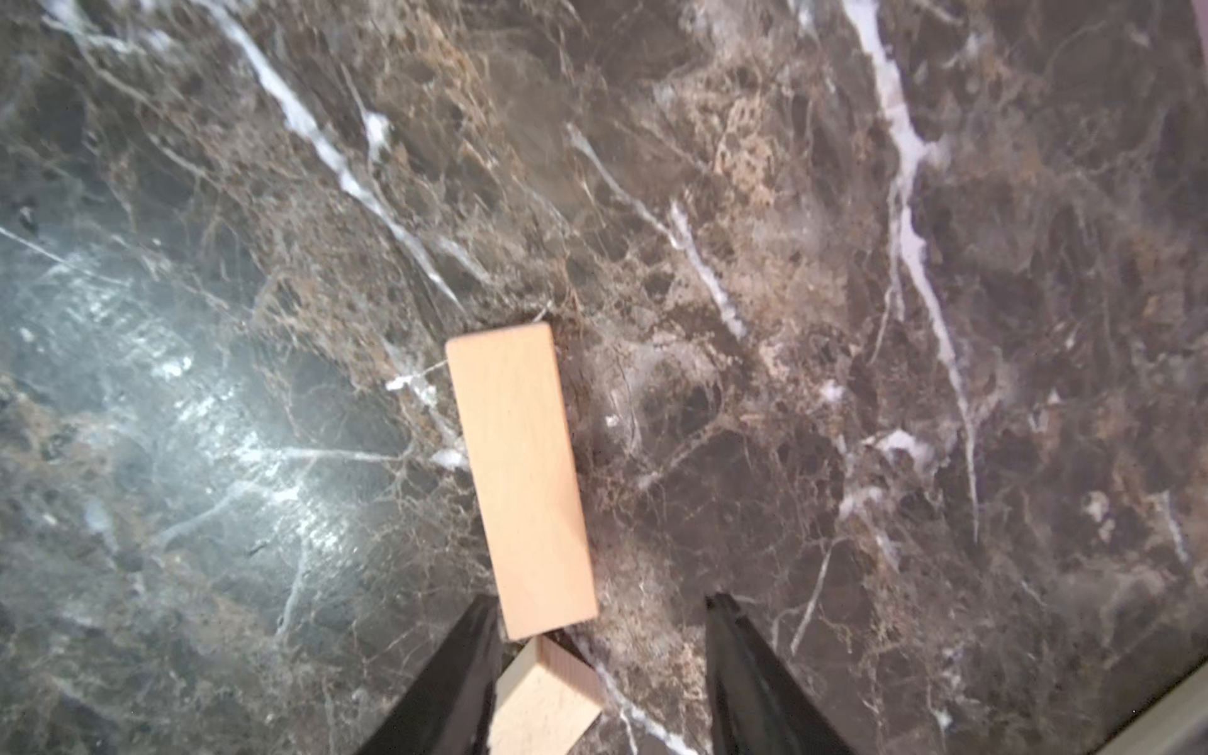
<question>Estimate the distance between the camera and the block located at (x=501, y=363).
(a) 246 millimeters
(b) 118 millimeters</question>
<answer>(b) 118 millimeters</answer>
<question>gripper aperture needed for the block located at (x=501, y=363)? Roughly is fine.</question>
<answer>28 millimeters.</answer>
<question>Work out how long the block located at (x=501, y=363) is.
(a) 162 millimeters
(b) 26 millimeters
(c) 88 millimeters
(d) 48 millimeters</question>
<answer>(c) 88 millimeters</answer>
